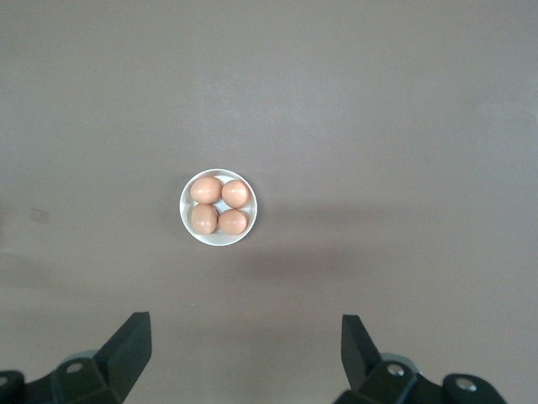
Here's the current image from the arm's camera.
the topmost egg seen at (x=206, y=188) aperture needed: 4.5 centimetres
